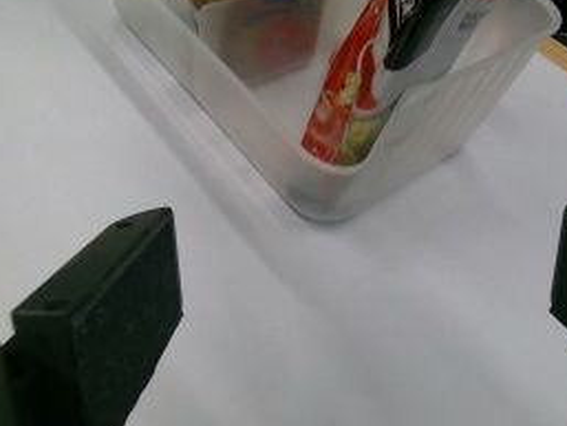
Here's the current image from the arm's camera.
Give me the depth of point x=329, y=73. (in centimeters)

23.2 cm.

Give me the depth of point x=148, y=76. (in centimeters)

29.0 cm.

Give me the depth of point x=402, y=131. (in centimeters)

18.6 cm.

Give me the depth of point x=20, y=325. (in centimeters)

6.5 cm.

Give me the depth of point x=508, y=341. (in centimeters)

21.7 cm.

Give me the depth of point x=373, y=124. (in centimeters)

17.6 cm.

